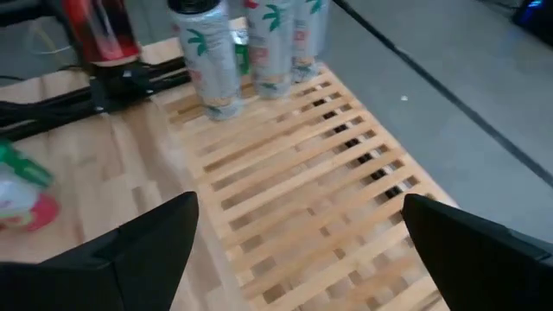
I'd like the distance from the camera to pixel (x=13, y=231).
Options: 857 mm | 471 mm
471 mm
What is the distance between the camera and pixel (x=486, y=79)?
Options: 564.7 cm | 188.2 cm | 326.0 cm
188.2 cm
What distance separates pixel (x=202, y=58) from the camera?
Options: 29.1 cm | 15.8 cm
29.1 cm
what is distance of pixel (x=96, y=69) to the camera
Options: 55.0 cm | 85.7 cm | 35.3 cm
55.0 cm
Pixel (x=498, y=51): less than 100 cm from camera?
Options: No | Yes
No
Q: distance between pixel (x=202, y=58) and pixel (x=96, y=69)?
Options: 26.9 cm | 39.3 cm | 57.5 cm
39.3 cm
